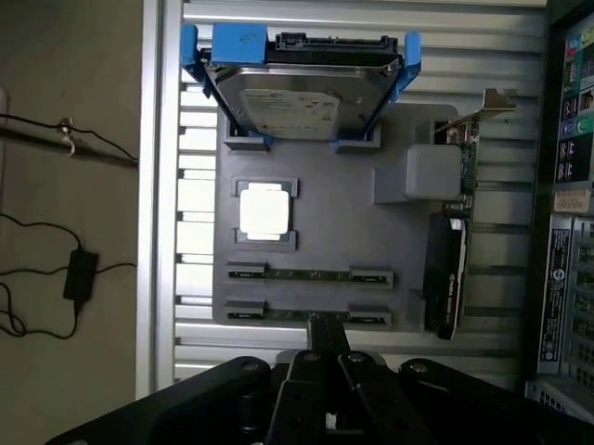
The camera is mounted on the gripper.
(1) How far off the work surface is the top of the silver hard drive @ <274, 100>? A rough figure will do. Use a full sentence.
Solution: The top of the silver hard drive @ <274, 100> is 154 mm above the work surface.
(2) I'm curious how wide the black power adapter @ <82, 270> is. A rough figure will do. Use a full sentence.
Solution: The width across the black power adapter @ <82, 270> works out to 91 mm.
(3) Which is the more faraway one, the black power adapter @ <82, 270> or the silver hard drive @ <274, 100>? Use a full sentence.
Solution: Between the black power adapter @ <82, 270> and the silver hard drive @ <274, 100>, the more distant from the lens is the black power adapter.
